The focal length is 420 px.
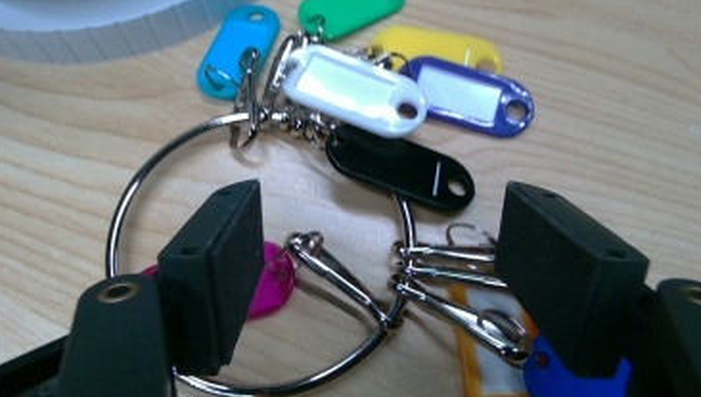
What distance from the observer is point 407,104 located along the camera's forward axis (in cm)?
13.1

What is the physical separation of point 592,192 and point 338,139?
3.26 inches

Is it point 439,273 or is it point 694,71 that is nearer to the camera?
point 439,273

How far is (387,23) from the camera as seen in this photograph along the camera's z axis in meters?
0.164

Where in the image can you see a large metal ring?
(135, 198)

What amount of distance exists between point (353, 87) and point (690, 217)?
0.369 ft

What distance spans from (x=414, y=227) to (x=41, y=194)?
4.64 inches

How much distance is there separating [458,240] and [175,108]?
106 millimetres

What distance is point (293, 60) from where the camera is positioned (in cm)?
13.6

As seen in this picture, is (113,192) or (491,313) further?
(113,192)

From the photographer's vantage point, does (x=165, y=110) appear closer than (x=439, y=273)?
No

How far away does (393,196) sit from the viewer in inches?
5.04

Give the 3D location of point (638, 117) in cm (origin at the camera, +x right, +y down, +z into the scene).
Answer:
(10.1, -2.8, 14.5)

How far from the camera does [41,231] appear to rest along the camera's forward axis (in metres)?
0.125

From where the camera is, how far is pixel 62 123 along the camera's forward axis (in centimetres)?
14.3

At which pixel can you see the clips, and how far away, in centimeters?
[441,271], 11.4 centimeters

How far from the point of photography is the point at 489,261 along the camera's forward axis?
11.5 centimetres

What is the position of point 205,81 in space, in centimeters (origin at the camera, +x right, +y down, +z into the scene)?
(-5.1, -4.1, 14.6)

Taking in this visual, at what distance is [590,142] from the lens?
0.140m
